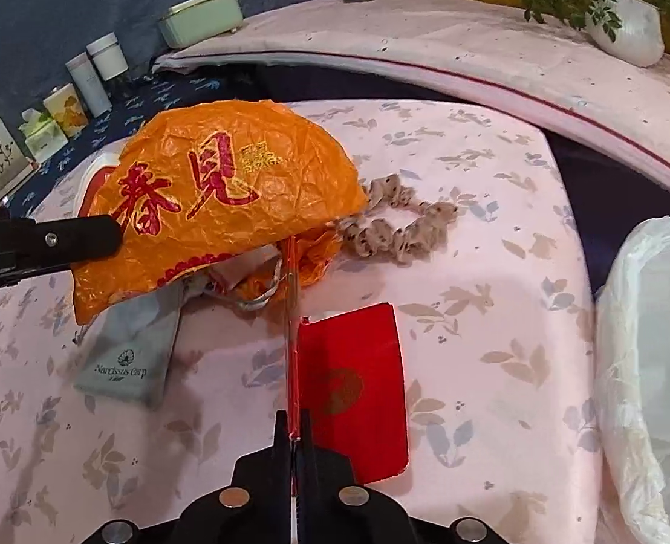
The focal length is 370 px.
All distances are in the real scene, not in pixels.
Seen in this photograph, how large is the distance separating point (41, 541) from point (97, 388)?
10.8 cm

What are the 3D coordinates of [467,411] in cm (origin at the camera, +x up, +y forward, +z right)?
(-6.0, 15.3, 6.1)

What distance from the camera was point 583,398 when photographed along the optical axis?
14.3cm

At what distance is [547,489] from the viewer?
12.0cm

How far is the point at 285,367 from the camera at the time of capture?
185 mm

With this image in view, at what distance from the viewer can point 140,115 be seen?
66.6 cm

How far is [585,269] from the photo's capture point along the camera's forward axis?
202mm

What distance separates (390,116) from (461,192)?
0.481 ft

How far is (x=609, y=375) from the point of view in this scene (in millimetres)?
138

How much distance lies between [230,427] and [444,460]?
10.2 cm

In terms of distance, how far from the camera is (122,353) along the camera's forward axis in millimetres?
205

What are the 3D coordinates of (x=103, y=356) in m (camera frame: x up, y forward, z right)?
(-0.051, 0.208, -0.152)

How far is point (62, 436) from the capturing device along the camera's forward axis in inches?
6.78

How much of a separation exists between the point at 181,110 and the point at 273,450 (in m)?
0.15

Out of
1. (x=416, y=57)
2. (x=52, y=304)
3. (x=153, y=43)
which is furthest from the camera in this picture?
(x=153, y=43)

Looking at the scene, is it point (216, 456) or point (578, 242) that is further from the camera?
point (578, 242)

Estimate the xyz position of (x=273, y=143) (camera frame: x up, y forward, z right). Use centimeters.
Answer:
(5.4, 15.0, -2.5)

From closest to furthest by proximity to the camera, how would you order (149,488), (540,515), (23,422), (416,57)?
(540,515)
(149,488)
(23,422)
(416,57)

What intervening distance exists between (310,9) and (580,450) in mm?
1097

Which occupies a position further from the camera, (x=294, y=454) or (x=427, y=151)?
(x=427, y=151)

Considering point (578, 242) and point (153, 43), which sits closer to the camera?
point (578, 242)

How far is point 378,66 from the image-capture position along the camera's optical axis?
425mm

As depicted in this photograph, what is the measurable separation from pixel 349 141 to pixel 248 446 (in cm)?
27.2
